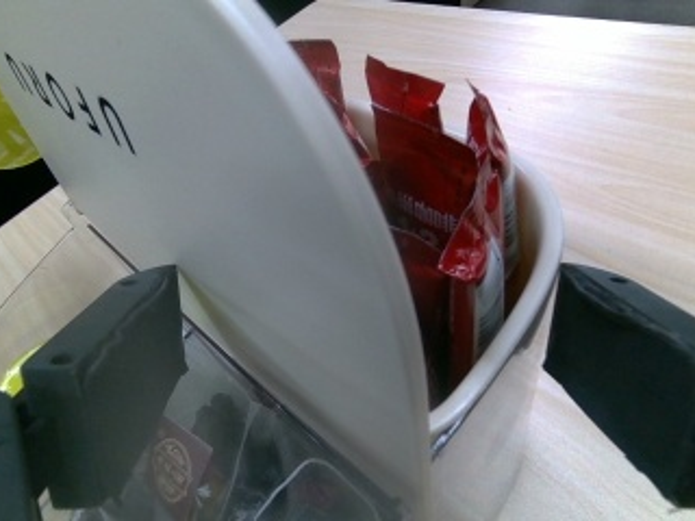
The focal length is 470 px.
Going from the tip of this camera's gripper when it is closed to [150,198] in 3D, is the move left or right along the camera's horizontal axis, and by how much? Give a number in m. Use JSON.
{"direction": "left", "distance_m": 0.034}

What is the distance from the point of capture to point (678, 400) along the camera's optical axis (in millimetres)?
69

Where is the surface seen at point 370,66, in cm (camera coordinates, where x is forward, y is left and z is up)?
(11.7, -0.5, 4.8)

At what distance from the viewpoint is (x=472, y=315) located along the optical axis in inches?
3.42

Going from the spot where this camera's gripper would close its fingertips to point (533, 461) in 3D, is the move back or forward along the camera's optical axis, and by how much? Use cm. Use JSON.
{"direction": "forward", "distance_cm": 8.4}

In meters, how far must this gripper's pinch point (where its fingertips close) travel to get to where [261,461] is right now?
0.050

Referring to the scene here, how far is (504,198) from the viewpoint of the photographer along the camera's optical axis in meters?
0.099

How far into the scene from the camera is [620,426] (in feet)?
0.265

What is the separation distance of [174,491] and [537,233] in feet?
0.341

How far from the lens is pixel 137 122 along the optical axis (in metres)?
0.056

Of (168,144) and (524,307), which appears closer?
(168,144)

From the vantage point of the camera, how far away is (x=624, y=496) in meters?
0.182

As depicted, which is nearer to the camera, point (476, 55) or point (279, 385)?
point (279, 385)

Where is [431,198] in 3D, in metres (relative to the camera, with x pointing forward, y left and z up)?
(0.106, -0.018, 0.014)

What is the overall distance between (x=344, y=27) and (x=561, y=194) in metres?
0.331

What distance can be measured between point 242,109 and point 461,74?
0.385m

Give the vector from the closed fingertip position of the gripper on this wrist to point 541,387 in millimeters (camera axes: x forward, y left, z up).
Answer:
(102, -83, -50)

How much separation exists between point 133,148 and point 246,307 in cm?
3.3

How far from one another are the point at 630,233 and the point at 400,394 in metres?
0.245

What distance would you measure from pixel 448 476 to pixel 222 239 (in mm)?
65

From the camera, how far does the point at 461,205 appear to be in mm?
100

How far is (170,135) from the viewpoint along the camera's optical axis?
0.052 m

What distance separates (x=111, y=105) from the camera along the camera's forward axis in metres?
0.059

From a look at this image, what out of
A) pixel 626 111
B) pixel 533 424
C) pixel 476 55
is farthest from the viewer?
pixel 476 55

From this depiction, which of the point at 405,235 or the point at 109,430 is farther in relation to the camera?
the point at 405,235

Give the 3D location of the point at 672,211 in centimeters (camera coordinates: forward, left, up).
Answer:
(25.8, -17.2, 2.6)

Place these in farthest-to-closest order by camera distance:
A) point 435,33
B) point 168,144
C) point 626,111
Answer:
1. point 435,33
2. point 626,111
3. point 168,144
